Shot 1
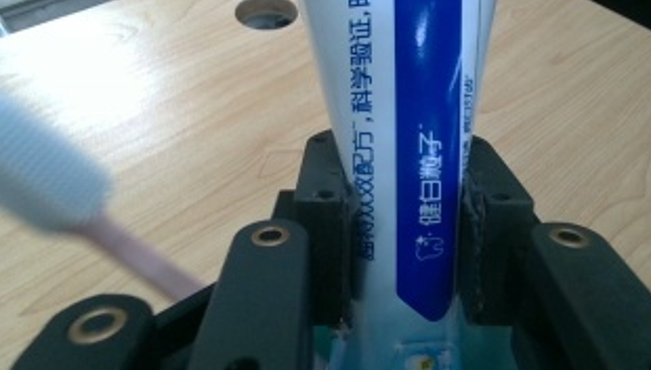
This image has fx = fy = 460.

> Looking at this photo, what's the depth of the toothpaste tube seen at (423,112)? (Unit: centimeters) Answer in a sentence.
Its depth is about 7.9 centimetres.
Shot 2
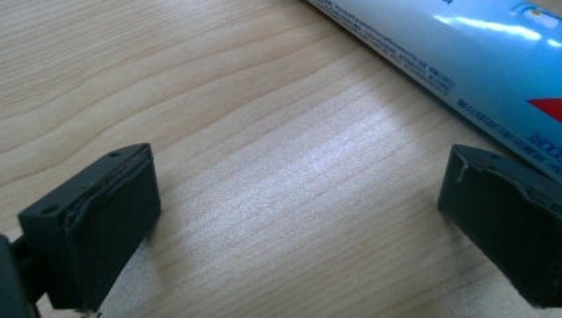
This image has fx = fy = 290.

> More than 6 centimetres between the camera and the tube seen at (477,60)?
Yes
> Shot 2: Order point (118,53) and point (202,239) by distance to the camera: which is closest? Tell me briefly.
Should be point (202,239).
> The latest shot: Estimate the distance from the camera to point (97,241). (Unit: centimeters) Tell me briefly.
Approximately 6.1 centimetres.
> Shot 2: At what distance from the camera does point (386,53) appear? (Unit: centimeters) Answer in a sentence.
It's roughly 11.4 centimetres from the lens.
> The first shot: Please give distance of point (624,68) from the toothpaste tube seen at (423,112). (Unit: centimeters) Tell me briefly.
Around 34.7 centimetres.
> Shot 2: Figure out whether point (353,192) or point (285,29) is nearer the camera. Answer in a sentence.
Point (353,192) is the nearer one.
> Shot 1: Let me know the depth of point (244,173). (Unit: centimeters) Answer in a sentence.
It's 26.5 centimetres away.
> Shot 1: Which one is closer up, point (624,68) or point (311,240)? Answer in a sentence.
That's point (311,240).
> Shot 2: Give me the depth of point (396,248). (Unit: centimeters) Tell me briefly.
Depth: 9.5 centimetres.
